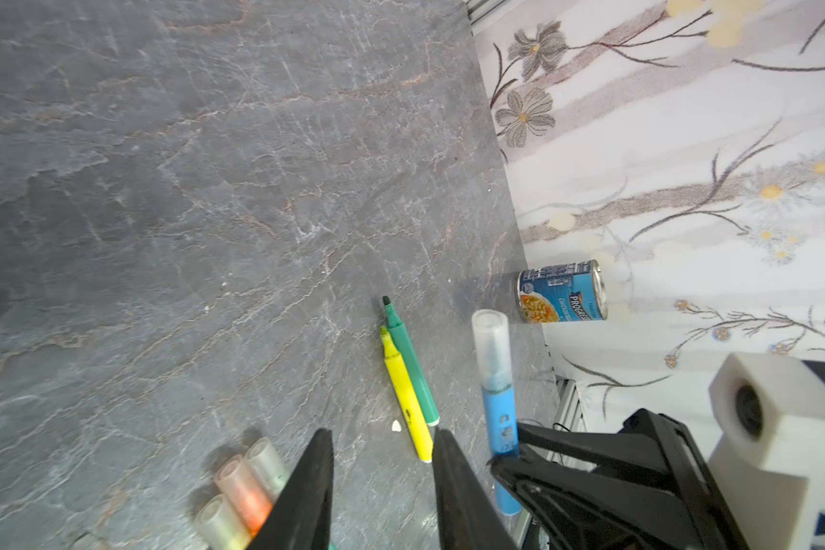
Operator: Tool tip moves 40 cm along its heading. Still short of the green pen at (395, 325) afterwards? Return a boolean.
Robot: False
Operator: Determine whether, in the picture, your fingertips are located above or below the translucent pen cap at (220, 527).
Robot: Above
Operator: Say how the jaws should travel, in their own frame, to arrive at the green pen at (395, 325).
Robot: Right: 1.2 cm, down: 8.5 cm and forward: 16.3 cm
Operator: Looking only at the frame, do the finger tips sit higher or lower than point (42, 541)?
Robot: Higher
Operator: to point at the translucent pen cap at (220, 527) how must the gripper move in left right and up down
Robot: Left: 8.0 cm and down: 9.3 cm
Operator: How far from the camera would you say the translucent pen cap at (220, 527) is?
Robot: 15.7 cm
